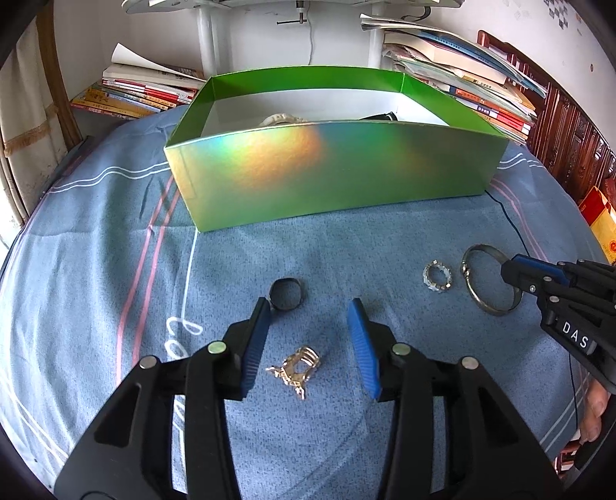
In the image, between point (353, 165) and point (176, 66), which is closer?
point (353, 165)

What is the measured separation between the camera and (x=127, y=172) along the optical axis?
0.723 feet

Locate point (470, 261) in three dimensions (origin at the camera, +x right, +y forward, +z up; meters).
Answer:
(0.124, 0.150, -0.014)

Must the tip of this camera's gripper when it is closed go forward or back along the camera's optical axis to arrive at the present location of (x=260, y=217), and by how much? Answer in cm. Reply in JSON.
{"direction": "forward", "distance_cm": 3.4}

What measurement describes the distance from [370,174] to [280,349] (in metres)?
0.124

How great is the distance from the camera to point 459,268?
14.7cm

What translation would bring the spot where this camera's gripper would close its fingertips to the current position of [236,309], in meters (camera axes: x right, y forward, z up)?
(-0.041, -0.001, -0.003)

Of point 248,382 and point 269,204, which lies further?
point 269,204

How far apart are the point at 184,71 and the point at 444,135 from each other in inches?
20.23

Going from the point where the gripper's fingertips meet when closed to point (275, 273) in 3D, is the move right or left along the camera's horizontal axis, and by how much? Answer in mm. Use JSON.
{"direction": "left", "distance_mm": 19}

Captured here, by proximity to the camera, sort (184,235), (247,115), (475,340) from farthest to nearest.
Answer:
(247,115), (184,235), (475,340)

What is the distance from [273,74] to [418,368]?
320 mm

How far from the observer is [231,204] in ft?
0.487

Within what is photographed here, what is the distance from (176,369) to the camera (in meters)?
0.062

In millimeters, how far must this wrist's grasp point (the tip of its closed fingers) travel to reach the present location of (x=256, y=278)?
36

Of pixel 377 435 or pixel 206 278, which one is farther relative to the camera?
pixel 206 278

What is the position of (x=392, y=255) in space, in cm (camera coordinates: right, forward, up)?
(5.7, 15.4, -0.8)

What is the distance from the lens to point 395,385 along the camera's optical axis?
59 mm

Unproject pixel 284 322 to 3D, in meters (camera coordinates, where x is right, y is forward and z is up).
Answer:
(-0.013, 0.126, -0.044)

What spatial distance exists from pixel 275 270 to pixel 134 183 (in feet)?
0.673

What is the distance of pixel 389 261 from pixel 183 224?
15.6 cm

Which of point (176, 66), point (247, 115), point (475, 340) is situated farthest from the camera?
point (176, 66)

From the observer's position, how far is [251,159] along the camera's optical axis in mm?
125

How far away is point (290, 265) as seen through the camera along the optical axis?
148 millimetres

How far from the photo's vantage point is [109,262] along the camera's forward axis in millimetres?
142

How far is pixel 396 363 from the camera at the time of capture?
0.222 feet

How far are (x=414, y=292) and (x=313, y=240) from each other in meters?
0.075
